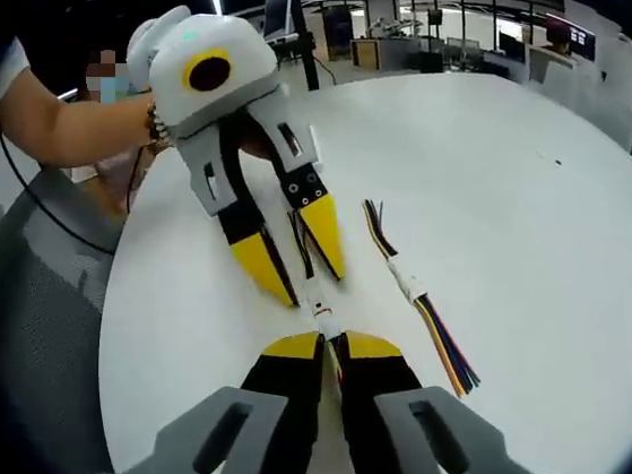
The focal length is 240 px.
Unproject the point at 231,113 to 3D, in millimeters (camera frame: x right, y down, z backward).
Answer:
(-54, -76, -129)

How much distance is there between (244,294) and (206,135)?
0.363 feet

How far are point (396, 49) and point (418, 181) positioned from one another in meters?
5.073

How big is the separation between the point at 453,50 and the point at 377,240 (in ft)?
17.993

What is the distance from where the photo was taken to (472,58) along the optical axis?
289.7 centimetres

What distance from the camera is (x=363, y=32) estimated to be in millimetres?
4030

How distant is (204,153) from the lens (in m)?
0.134

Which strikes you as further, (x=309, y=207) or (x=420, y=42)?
(x=420, y=42)

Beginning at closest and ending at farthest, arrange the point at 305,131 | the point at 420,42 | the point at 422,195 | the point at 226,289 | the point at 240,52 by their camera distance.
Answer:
the point at 240,52
the point at 305,131
the point at 226,289
the point at 422,195
the point at 420,42

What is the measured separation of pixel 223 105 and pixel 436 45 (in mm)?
5489

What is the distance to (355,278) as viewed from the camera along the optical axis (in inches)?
6.05

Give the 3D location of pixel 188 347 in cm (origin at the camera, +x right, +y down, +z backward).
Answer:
(-9.0, 7.8, -13.8)

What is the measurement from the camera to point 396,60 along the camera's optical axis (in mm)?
3611

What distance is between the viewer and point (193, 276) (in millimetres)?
181

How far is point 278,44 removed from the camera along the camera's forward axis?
39.1 cm

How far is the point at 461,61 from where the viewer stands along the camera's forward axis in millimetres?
3143

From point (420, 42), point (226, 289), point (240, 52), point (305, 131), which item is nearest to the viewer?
point (240, 52)

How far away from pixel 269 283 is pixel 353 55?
5756 mm

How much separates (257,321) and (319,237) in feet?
0.224

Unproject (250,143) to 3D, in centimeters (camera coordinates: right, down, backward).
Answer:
(-5.0, -7.0, -16.7)

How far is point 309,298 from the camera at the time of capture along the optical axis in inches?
5.94

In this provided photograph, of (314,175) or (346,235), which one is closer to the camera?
(314,175)
